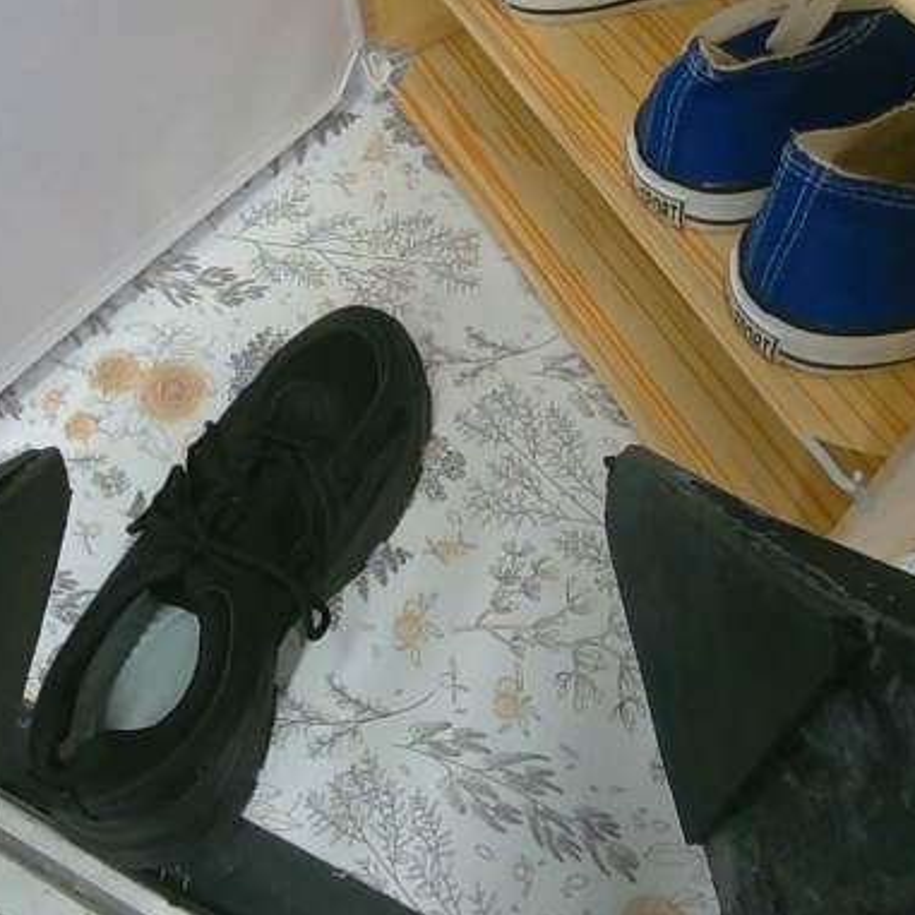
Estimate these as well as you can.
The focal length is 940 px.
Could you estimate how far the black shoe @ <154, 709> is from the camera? 0.404 m
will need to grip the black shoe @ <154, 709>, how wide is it 0.096 m
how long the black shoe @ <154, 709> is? 0.272 m
